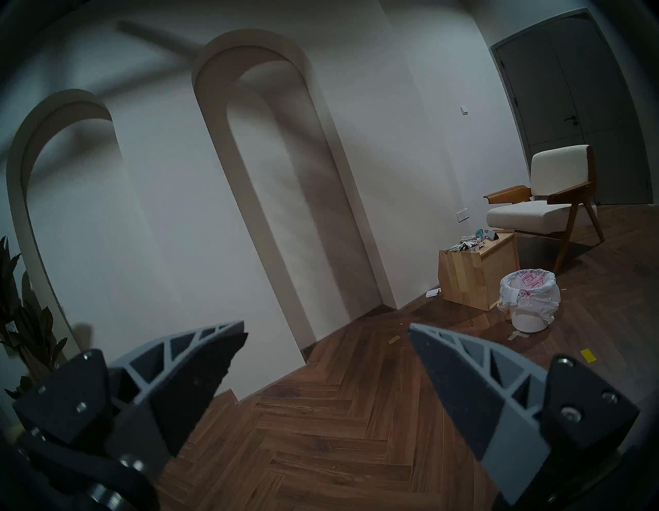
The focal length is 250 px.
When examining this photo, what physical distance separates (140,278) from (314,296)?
1144 millimetres

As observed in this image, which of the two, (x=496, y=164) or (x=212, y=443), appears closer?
(x=212, y=443)

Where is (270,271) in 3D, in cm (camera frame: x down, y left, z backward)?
(10.7, 38.5, -172.5)

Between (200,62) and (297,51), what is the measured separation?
653mm

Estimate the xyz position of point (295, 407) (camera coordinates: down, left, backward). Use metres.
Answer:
(0.810, 0.162, -1.287)

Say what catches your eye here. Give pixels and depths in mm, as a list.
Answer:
- white bag-lined bin [530,299]: 1052 mm

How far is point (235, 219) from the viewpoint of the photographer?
143.4 centimetres

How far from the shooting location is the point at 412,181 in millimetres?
1894

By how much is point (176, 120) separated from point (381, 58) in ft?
5.103

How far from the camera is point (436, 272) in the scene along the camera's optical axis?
2.024 meters

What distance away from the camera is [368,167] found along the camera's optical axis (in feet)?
5.725

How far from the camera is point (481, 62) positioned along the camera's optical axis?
2.504 m

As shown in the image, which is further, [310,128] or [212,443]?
[310,128]

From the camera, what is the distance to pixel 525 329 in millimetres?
1139

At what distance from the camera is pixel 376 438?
0.946m

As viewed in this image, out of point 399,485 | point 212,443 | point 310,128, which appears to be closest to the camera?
point 399,485

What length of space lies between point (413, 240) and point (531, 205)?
982 millimetres

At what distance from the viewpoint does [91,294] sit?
1306mm
